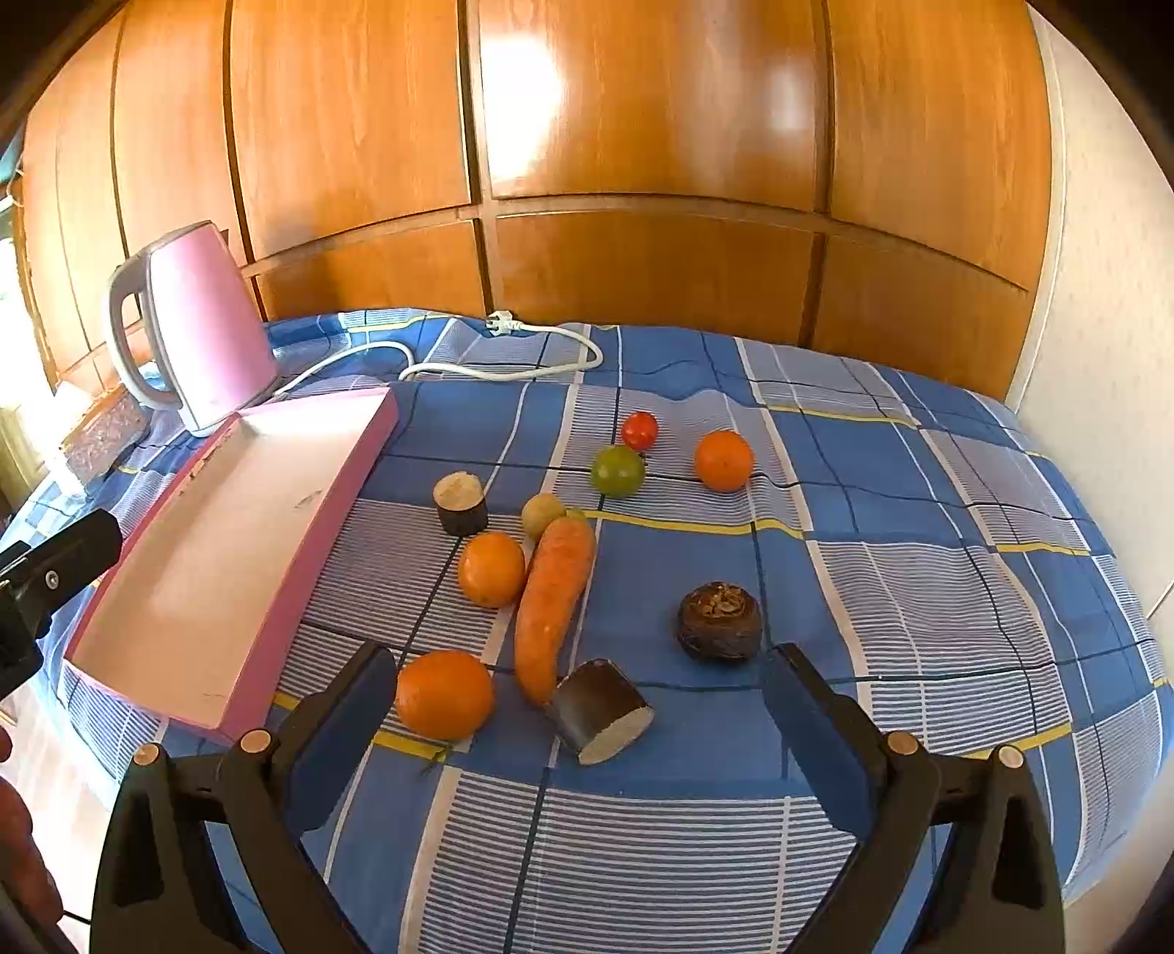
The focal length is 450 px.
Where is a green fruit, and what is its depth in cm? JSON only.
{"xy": [617, 472], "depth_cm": 27.1}
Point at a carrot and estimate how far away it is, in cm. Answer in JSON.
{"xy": [560, 568], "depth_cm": 21.1}
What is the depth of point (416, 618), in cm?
21.6
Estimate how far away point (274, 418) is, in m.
0.35
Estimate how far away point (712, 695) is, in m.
0.18
